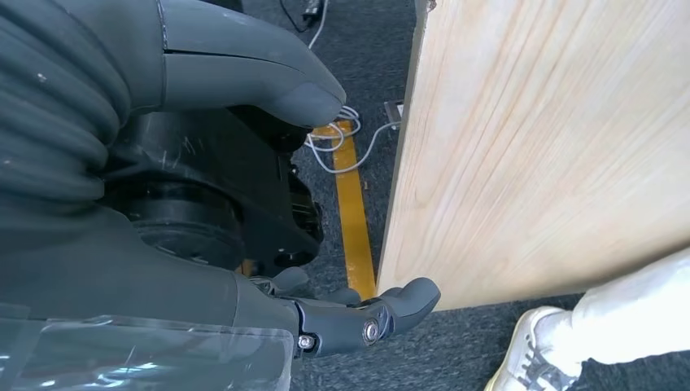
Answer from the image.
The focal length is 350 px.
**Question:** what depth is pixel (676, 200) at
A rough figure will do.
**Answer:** 38 centimeters.

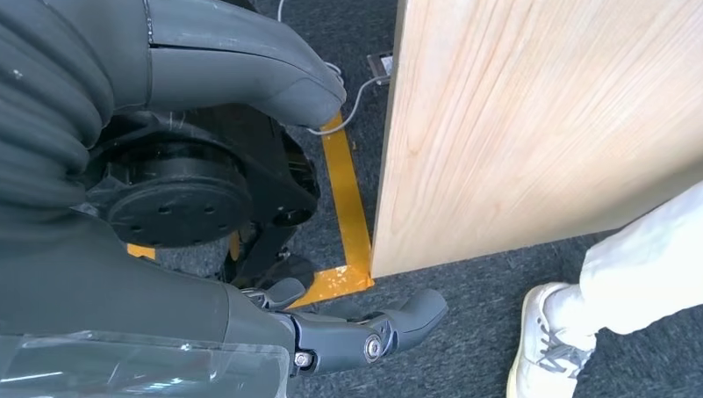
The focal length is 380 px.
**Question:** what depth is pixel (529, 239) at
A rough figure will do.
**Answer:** 75 centimeters.

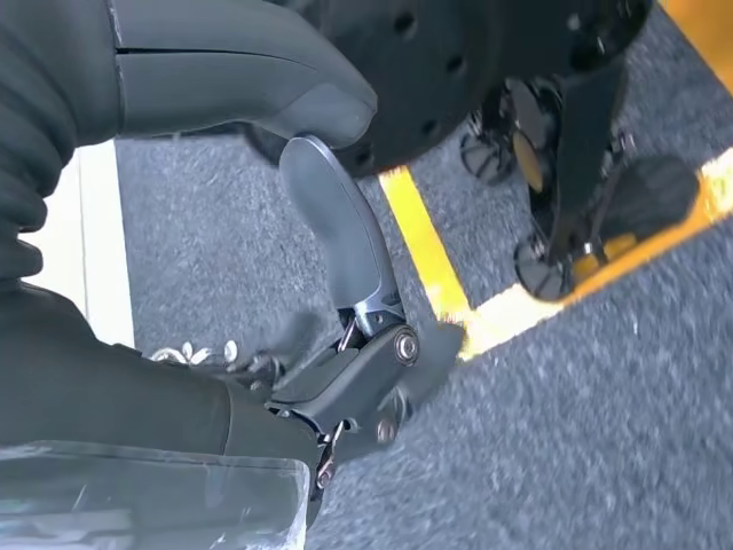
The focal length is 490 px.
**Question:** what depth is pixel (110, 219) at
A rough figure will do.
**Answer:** 106 centimeters.

